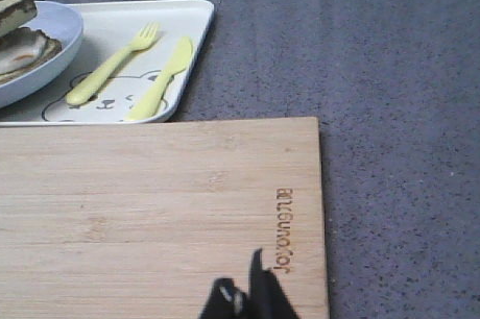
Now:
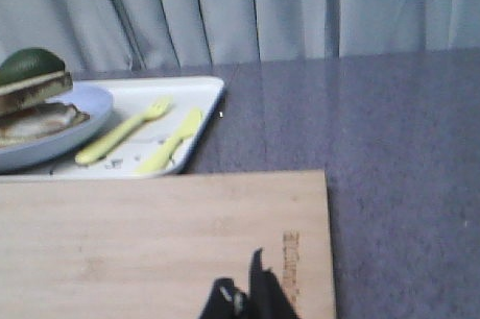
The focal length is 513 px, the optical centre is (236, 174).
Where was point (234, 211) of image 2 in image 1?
[229, 164]
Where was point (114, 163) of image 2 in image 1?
[106, 103]
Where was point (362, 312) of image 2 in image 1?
[351, 268]
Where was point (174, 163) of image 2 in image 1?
[167, 105]
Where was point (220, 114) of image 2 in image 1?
[211, 43]
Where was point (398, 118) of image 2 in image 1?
[392, 49]
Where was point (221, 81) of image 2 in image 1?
[211, 4]
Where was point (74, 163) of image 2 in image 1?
[66, 104]
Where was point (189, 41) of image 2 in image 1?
out of view
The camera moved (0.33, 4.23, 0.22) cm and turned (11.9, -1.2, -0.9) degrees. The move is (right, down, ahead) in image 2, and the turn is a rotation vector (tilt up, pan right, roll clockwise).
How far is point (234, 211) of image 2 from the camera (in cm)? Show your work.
Same point in image 1: (229, 164)
Lens distortion: small
With the camera's turn undone = (229, 164) rotated by (-11.9, 1.2, 0.9) degrees = (239, 272)
Disparity in y = 272 - 211 = 61 px
Pixels from centre = 272 - 174 = 98 px
Depth = (focal length * move down - pixels from centre * move ahead) / disparity = (513 * 4.23 - 98 * 0.22) / 61 = (2169.99 - 21.56) / 61 = 2148.43 / 61 = 35.2 cm
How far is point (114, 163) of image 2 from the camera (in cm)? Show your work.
Same point in image 1: (106, 103)
Lens distortion: small
With the camera's turn undone = (106, 103) rotated by (-11.9, 1.2, 0.9) degrees = (119, 208)
Disparity in y = 208 - 163 = 45 px
Pixels from centre = 208 - 174 = 34 px
Depth = (focal length * move down - pixels from centre * move ahead) / disparity = (513 * 4.23 - 34 * 0.22) / 45 = (2169.99 - 7.48) / 45 = 2162.51 / 45 = 48.1 cm
